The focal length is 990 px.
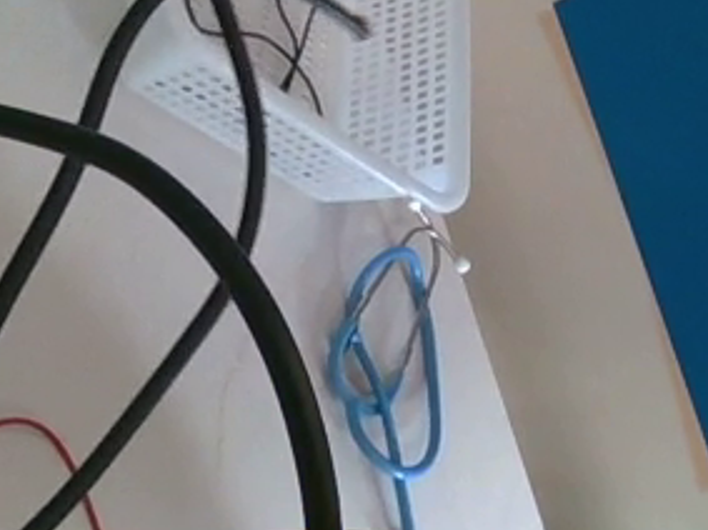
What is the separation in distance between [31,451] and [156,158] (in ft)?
0.66

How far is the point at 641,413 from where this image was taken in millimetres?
813

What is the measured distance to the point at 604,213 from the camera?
2.667ft

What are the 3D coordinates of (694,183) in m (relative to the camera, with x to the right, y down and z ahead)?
(0.262, -0.063, 0.768)

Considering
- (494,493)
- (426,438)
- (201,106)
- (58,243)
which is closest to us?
(58,243)

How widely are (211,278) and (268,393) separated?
0.265ft

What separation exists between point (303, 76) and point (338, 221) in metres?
0.11

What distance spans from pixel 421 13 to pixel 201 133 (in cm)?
21.8

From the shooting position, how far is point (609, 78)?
31.47 inches

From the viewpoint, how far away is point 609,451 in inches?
32.78

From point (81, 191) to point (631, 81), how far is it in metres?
0.46

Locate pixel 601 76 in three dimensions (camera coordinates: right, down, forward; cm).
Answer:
(20.0, -15.4, 80.2)

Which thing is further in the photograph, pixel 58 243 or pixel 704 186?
pixel 704 186

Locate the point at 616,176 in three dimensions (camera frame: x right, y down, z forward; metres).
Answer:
(0.212, -0.072, 0.804)

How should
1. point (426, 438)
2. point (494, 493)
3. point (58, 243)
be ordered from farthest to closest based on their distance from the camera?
point (494, 493), point (426, 438), point (58, 243)

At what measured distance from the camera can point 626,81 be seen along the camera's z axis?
0.79 meters

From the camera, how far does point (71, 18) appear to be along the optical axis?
0.58 meters

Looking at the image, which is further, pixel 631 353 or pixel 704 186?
pixel 631 353

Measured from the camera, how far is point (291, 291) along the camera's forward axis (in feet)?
2.18

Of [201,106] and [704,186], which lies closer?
[201,106]

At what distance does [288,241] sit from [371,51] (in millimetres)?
184

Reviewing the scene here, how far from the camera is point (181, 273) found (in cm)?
59.5

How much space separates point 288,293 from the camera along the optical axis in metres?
0.66
